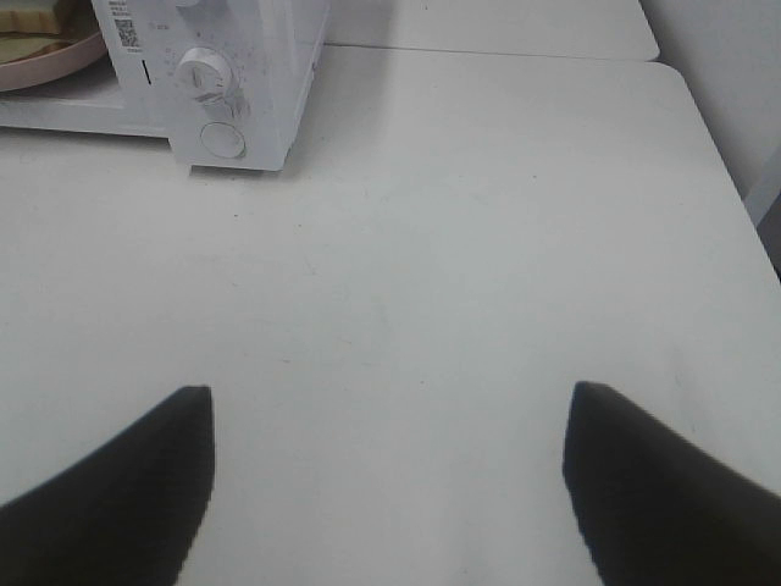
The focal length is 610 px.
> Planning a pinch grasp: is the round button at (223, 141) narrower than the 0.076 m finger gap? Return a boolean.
True
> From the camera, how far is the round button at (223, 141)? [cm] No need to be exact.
Roughly 51 cm
